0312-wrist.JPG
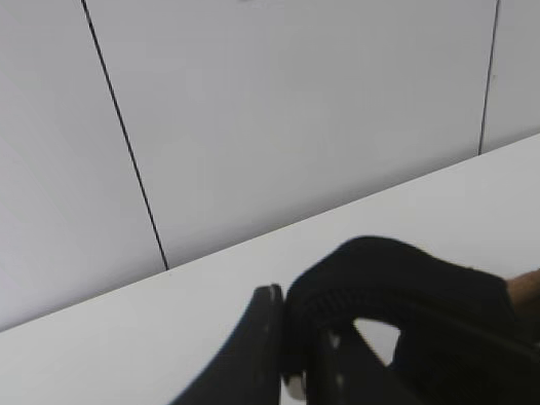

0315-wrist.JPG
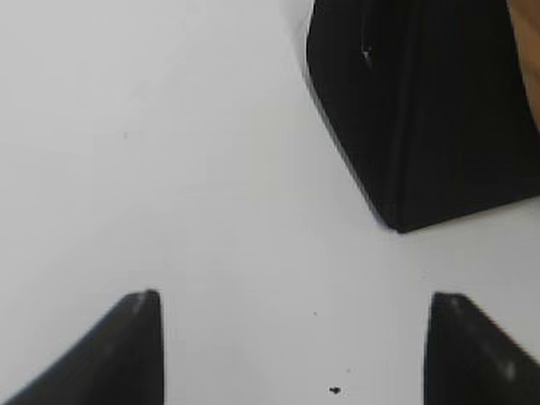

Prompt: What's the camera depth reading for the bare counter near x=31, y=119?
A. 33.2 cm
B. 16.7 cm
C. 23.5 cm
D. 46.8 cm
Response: D

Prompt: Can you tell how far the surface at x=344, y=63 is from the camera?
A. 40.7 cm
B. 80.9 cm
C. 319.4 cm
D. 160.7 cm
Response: A

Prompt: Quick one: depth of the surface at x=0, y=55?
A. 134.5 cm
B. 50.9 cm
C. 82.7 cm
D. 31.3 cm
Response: B

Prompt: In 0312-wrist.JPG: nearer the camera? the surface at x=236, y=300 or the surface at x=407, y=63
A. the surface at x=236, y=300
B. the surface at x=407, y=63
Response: A

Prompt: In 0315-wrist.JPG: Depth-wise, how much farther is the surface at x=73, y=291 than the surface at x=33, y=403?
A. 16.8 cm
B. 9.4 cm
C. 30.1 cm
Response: C

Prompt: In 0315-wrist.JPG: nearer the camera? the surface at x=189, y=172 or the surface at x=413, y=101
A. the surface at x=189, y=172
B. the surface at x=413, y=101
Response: B

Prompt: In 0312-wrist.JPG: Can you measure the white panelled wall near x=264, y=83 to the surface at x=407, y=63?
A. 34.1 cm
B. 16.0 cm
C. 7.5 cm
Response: B

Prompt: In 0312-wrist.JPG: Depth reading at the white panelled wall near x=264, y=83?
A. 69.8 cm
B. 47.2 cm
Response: B

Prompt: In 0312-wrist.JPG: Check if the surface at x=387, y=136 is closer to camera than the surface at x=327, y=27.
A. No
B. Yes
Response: A

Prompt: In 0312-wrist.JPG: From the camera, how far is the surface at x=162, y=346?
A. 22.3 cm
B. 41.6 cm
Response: B

